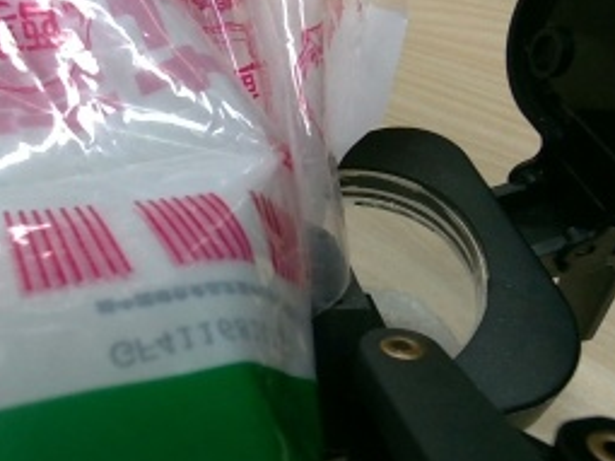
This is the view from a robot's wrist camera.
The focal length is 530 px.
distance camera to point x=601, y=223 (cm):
10.7
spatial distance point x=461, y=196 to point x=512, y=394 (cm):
4.5
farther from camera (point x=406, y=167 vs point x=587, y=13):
point x=406, y=167
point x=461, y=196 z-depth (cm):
12.1
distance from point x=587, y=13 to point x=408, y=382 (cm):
8.2
